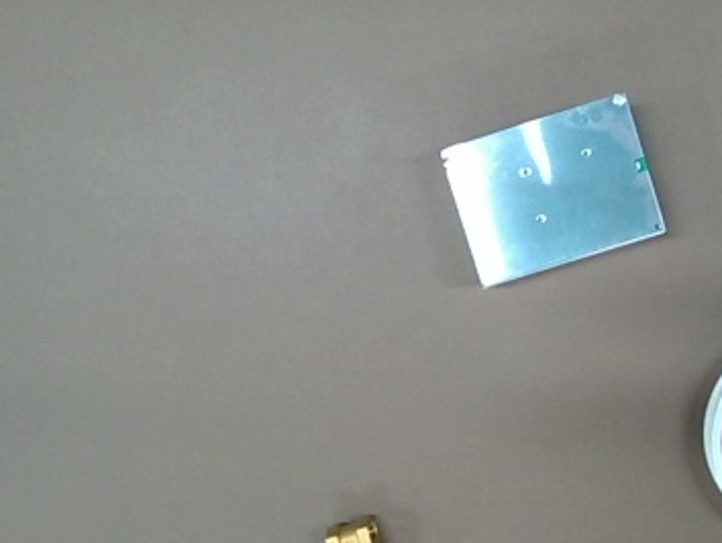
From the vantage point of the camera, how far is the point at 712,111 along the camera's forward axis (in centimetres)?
53.3

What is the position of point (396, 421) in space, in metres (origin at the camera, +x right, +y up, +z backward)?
(0.028, -0.113, -0.593)

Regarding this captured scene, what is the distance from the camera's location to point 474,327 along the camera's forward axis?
57.7 cm

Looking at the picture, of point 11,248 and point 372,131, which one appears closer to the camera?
point 372,131

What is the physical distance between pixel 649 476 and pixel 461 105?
0.305m

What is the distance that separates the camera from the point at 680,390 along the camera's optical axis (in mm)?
548

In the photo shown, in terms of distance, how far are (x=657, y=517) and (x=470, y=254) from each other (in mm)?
240

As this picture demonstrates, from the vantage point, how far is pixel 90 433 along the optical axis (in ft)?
2.108

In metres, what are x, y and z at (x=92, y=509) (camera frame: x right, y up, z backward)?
(-0.206, -0.186, -0.646)

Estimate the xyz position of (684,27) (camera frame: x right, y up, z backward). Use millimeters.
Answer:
(227, 173, -535)

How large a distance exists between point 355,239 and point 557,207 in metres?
0.153

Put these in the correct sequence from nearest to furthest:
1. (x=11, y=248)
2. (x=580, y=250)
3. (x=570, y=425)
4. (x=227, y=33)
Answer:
(x=580, y=250) → (x=570, y=425) → (x=227, y=33) → (x=11, y=248)

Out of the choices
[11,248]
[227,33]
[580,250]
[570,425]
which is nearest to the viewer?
[580,250]

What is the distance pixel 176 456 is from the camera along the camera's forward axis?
24.79 inches

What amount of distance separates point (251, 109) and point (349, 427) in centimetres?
24.7

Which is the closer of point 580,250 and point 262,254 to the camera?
point 580,250

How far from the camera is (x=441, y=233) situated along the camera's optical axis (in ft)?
1.898

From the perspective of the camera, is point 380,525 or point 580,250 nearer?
point 580,250

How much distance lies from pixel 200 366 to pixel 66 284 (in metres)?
0.120

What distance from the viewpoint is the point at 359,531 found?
0.584 m

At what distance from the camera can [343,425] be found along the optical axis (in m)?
0.602

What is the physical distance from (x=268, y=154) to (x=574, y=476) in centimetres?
32.9

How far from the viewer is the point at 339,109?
0.589 metres
